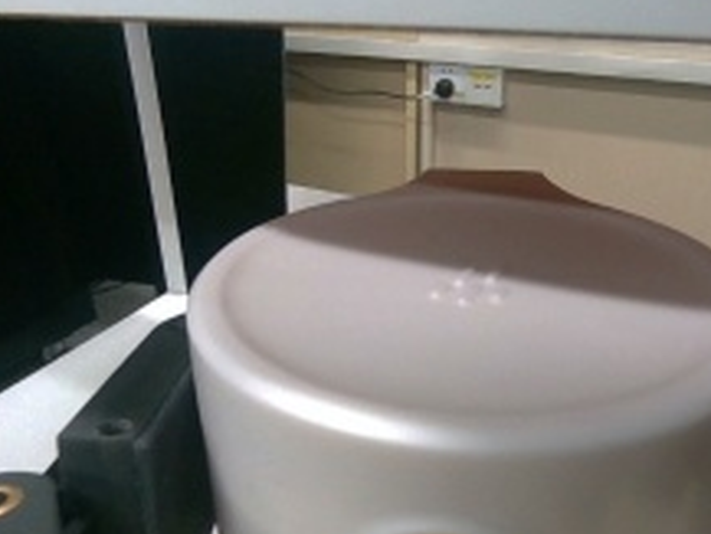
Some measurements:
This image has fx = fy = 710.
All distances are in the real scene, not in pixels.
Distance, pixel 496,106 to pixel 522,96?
Approximately 0.06 m.
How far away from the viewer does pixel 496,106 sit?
Approximately 1.42 m.
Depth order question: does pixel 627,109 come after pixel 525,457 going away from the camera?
Yes.
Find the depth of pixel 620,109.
Approximately 1.31 m.
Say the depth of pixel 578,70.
Approximately 1.31 m.
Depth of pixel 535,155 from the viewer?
Approximately 1.43 m.
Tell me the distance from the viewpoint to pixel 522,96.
Approximately 1.39 m.
